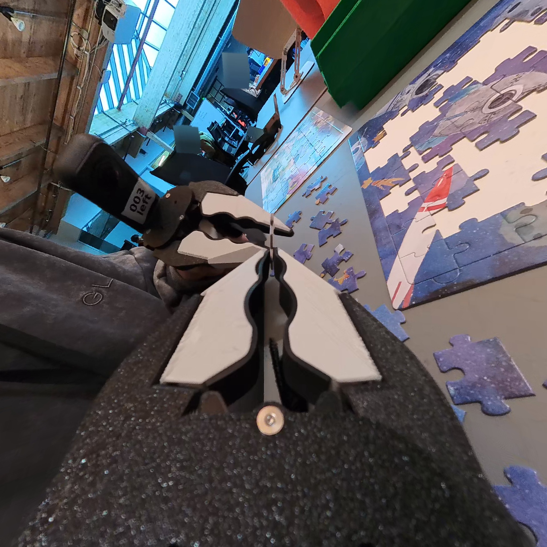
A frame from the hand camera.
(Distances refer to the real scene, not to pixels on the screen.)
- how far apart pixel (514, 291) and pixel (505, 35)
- About 26.0 cm.
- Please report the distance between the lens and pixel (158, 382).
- The depth is 6.4 cm.
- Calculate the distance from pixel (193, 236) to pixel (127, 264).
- Roughly 21.0 cm.
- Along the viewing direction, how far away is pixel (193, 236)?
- Roughly 21.2 cm from the viewpoint.
